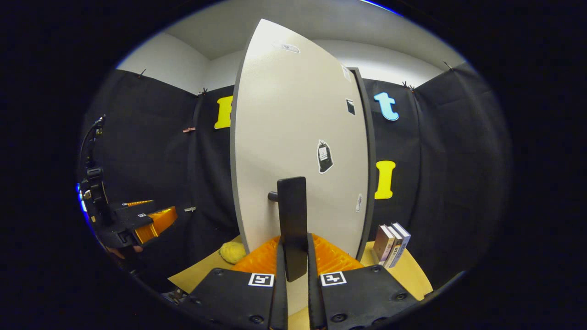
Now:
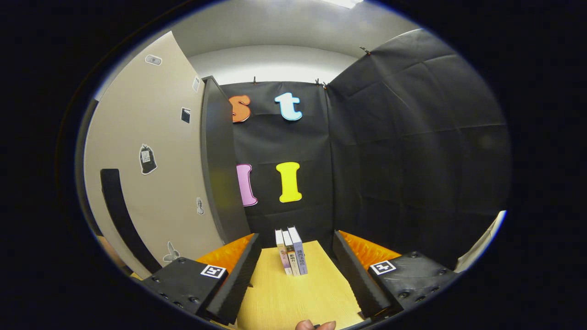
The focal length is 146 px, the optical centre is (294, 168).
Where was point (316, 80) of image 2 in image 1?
[404, 83]
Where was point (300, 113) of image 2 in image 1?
[397, 115]
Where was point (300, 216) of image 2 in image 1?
[386, 214]
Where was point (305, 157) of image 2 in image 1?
[400, 157]
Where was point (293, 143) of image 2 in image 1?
[392, 142]
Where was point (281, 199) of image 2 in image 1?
[376, 195]
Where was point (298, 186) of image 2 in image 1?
[391, 185]
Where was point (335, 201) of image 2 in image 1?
[416, 204]
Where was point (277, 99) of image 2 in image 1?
[376, 97]
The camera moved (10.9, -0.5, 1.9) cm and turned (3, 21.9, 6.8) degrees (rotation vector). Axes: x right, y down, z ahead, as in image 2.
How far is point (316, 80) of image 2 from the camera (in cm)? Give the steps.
Same point in image 1: (404, 83)
Lens distortion: too large to triangulate
Depth by eye ~ 39.9 cm
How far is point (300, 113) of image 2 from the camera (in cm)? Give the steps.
Same point in image 1: (397, 115)
Lens distortion: too large to triangulate
Depth by eye ~ 36.7 cm
